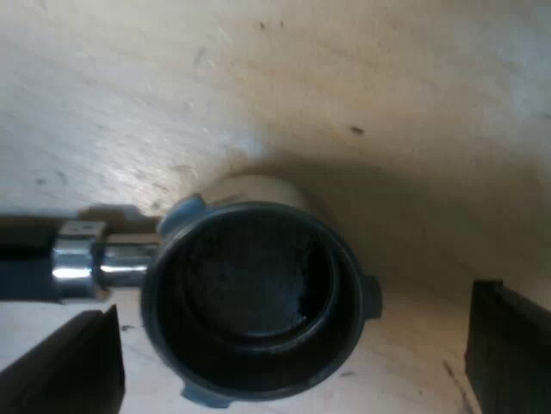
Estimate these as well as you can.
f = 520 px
Query: how far away is the basket at (254, 297) from the camera in this shot
(Unit: centimetres) Reply in plain English.
Result: The basket at (254, 297) sits about 17.6 cm away.
Query: how far away is the point at (27, 114) from the camera in this shot
(Unit: centimetres) Reply in plain English.
Result: The point at (27, 114) sits about 17.3 cm away.
Query: how far away is the point at (355, 191) from the camera in this shot
(Unit: centimetres) Reply in plain English.
Result: The point at (355, 191) sits about 17.1 cm away.
Query: how far away is the point at (405, 42) from the camera in this shot
(Unit: centimetres) Reply in plain English.
Result: The point at (405, 42) sits about 16.2 cm away.
Query: how far away is the point at (75, 347) from the camera in this shot
(Unit: centimetres) Reply in plain English.
Result: The point at (75, 347) sits about 8.0 cm away.
Query: how far away is the point at (292, 332) from the camera in this shot
(Unit: centimetres) Reply in plain English.
Result: The point at (292, 332) sits about 17.3 cm away.
